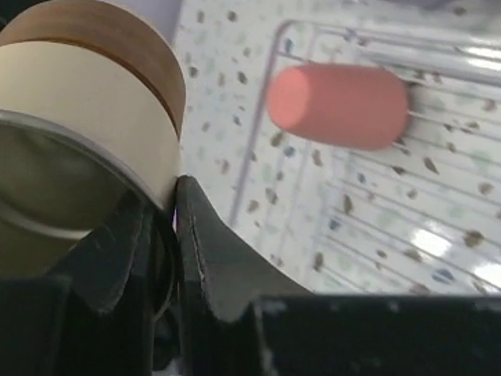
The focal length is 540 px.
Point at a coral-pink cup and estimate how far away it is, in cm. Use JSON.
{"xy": [328, 103], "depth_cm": 43.1}
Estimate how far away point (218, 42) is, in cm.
75.5
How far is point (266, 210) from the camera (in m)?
0.638
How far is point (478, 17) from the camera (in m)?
0.453
